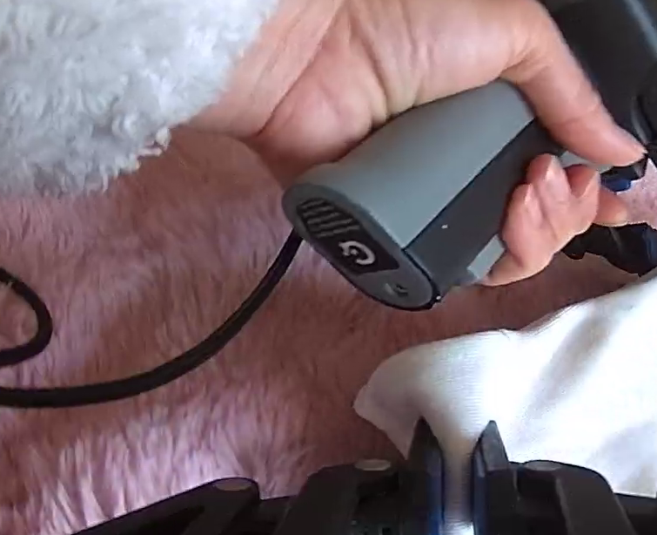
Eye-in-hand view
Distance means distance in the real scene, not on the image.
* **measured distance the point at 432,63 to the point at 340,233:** 0.05 metres
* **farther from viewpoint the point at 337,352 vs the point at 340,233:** the point at 337,352
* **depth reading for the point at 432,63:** 0.16 metres
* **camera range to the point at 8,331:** 0.18 metres
